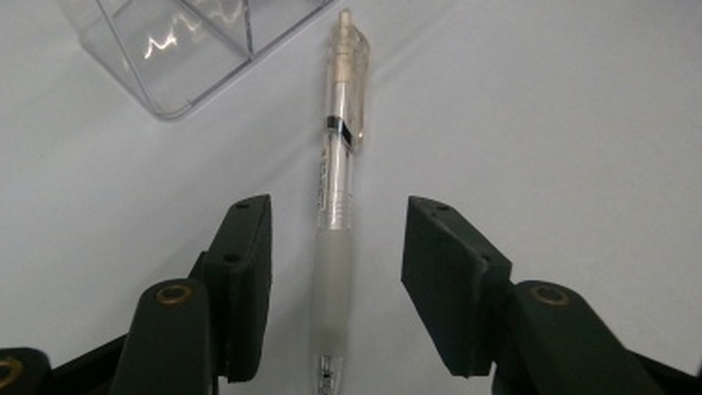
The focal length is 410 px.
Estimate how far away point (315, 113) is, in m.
0.16
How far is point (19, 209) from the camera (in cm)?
13.9
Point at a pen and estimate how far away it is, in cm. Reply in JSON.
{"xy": [349, 49], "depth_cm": 16.1}
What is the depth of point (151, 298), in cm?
7.0
